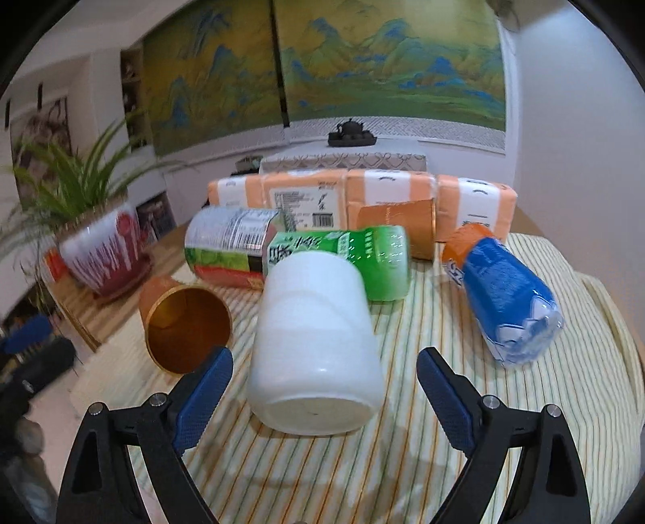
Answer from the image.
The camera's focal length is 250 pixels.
Query: Can you tell how far the white cup at pixel (314, 375) is from the camera?
Result: ~99 millimeters
Query: Looking at the white cup at pixel (314, 375), how wide is it?
Result: ~65 millimeters
